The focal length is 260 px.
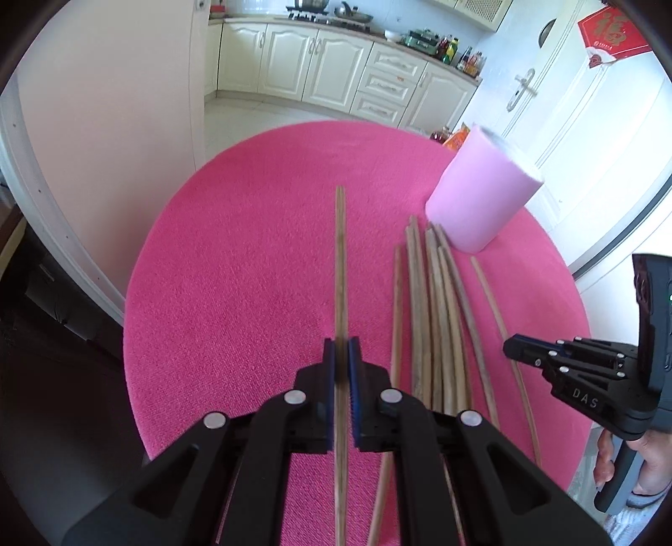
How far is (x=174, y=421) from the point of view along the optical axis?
4.30 inches

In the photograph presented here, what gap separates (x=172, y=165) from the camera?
0.288 metres

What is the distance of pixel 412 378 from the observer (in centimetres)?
16.1

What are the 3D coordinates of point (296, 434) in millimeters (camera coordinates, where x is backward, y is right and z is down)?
(-66, -12, 45)

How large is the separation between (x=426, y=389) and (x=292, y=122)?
1964mm

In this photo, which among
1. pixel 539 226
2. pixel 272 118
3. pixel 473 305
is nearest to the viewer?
pixel 473 305

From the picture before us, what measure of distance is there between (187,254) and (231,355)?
0.270 feet

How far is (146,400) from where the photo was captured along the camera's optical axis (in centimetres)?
10.9

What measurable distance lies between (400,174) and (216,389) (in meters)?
0.286

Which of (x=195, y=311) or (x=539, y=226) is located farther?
(x=539, y=226)

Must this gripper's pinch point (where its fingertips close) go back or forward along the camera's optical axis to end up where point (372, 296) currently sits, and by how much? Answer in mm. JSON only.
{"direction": "forward", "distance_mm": 58}

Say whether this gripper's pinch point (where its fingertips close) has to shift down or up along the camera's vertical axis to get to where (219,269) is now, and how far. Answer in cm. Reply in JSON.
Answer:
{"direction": "up", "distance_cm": 4.3}

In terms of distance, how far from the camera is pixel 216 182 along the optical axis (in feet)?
0.675

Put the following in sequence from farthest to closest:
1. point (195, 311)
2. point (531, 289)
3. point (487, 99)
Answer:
point (487, 99) → point (531, 289) → point (195, 311)

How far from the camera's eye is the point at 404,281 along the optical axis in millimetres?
203

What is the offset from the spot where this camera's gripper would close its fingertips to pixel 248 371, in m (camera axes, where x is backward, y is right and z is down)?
(-0.008, -0.052, 0.018)

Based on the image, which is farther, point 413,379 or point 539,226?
point 539,226

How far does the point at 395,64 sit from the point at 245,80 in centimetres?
122.2

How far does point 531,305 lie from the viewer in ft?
0.776

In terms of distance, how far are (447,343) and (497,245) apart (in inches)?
6.84

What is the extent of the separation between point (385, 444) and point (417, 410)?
15 millimetres

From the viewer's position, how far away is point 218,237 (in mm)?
179

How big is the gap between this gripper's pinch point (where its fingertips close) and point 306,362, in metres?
0.032

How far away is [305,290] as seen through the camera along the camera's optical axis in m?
0.176

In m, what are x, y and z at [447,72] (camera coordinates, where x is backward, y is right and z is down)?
(-1.275, 0.792, -1.497)

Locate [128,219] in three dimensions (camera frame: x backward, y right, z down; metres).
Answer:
(-0.229, -0.254, -0.074)

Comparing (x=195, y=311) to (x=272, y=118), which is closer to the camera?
(x=195, y=311)
